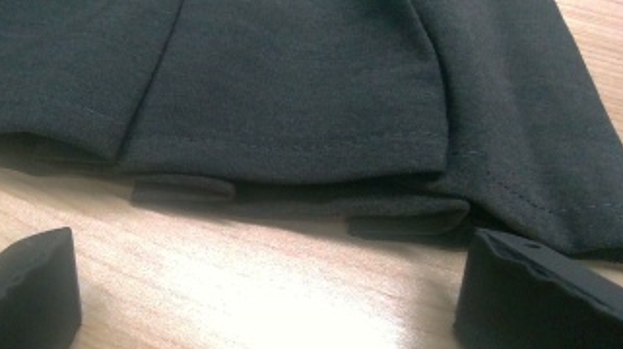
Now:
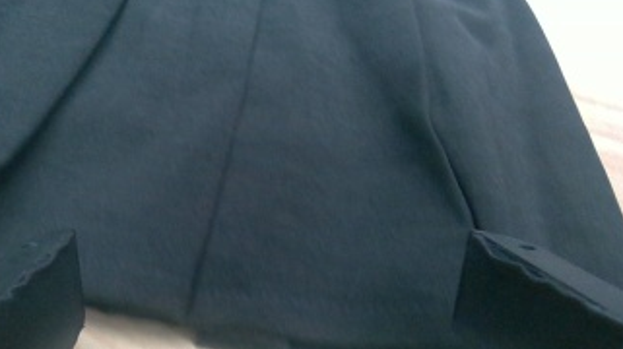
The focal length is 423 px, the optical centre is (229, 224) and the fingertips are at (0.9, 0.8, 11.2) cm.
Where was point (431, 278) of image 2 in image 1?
[393, 113]
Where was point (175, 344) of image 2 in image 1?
[108, 202]
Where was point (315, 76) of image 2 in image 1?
out of view
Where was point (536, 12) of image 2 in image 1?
out of view
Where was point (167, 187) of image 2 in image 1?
[106, 38]
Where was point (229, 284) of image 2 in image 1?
[170, 129]
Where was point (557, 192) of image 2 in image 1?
[525, 54]
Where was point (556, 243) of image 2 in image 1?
[525, 103]
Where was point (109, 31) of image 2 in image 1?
out of view
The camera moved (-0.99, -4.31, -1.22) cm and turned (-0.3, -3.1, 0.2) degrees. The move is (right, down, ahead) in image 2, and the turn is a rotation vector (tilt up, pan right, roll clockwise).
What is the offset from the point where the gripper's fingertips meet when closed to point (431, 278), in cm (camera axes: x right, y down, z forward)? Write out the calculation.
In image 1: (393, 113)
Lens distortion: small
Without the rotation = (393, 113) rotated by (0.3, 3.1, -0.2) degrees = (420, 107)
Shift in y = 107 − 278 = -171 px
Pixels from centre = 107 − 224 = -117 px
Depth = (focal length × move down − pixels from centre × move ahead) / shift = (423 × (-4.31) − (-117) × (-1.22)) / (-171) = (-1823.13 − 142.74) / (-171) = -1965.87 / (-171) = 11.5 cm
Right of the camera = (x − centre x) × depth / focal length = (431 − 229) × 11.5 / 423 = 5.5 cm
Down from the camera = (y − centre y) × depth / focal length = (278 − 224) × 11.5 / 423 = 1.5 cm
From the fingertips = (right, down, depth) − fingertips = (5.5, 1.5, 11.5) − (0.9, 0.8, 11.2) = (4.6, 0.7, 0.3) cm
Between the fingers? maybe
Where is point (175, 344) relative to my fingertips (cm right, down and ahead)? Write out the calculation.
In image 1: (108, 202)
Lens distortion: small
Without the rotation = (108, 202) rotated by (0.3, 3.1, -0.2) degrees = (132, 200)
Shift in y = 200 − 344 = -144 px
Pixels from centre = 200 − 224 = -24 px
Depth = (focal length × move down − pixels from centre × move ahead) / shift = (423 × (-4.31) − (-24) × (-1.22)) / (-144) = (-1823.13 − 29.28) / (-144) = -1852.41 / (-144) = 12.9 cm
Right of the camera = (x − centre x) × depth / focal length = (175 − 229) × 12.9 / 423 = -1.6 cm
Down from the camera = (y − centre y) × depth / focal length = (344 − 224) × 12.9 / 423 = 3.7 cm
From the fingertips = (right, down, depth) − fingertips = (-1.6, 3.7, 12.9) − (0.9, 0.8, 11.2) = (-2.5, 2.9, 1.7) cm
Between the fingers? no
